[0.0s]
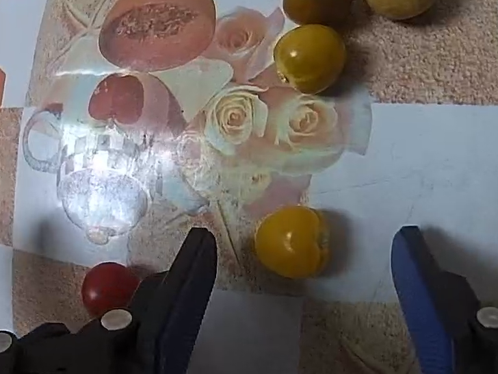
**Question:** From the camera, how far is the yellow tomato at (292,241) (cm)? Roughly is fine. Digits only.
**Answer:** 12

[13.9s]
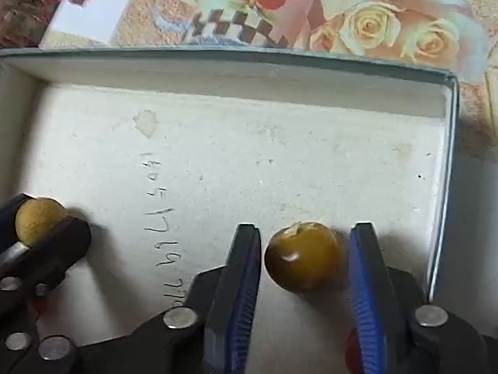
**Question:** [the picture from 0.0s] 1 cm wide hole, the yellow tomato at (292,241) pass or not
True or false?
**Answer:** false

